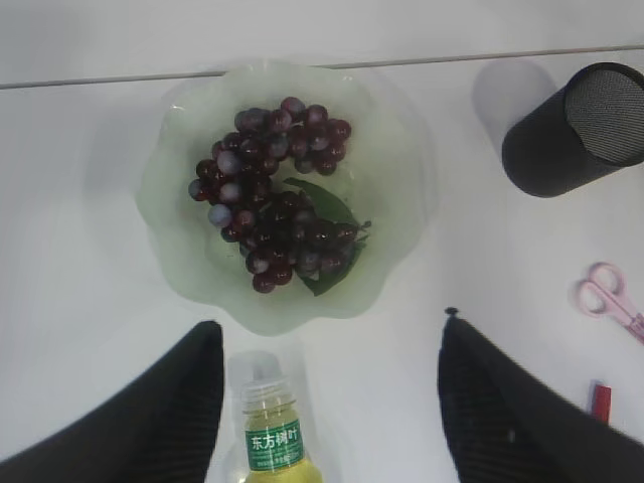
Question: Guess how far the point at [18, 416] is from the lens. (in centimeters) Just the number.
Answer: 38.3

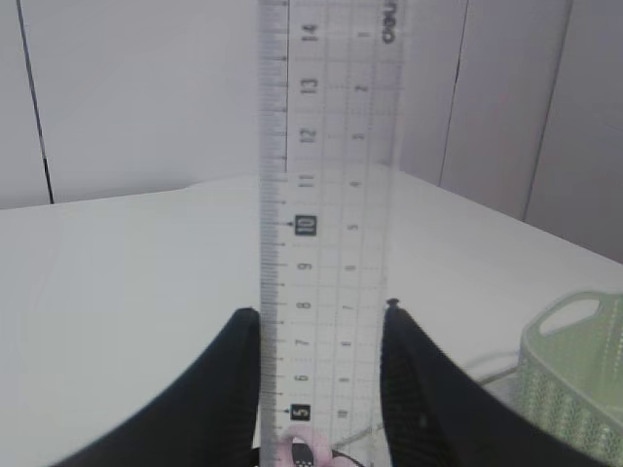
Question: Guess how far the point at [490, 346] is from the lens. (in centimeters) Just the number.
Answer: 44.1

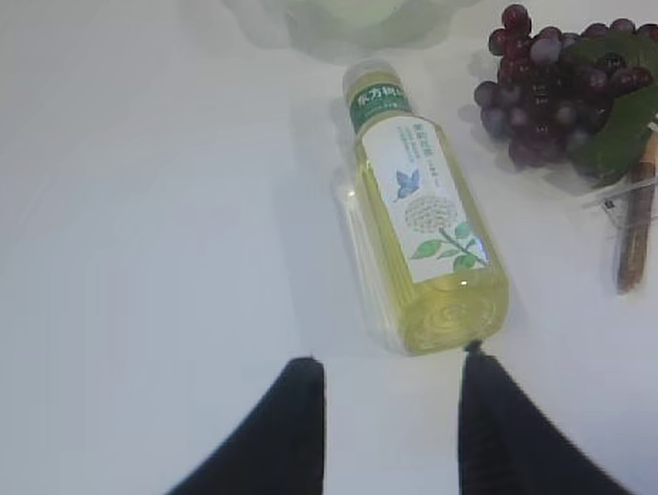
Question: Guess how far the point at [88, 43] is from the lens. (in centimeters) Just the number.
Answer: 58.9

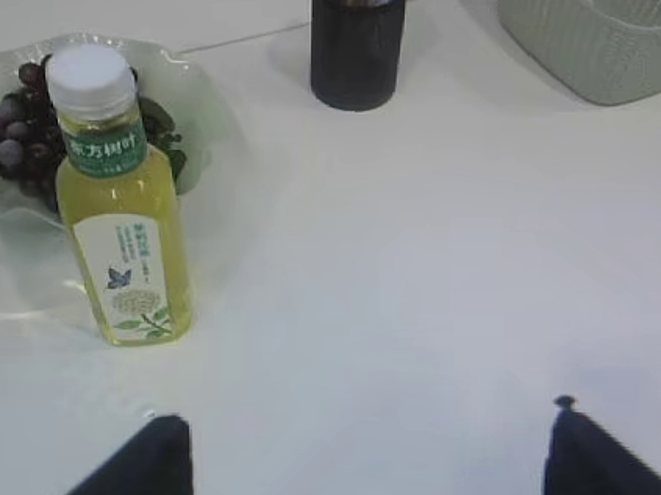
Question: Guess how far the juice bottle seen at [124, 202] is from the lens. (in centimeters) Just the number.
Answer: 42.1

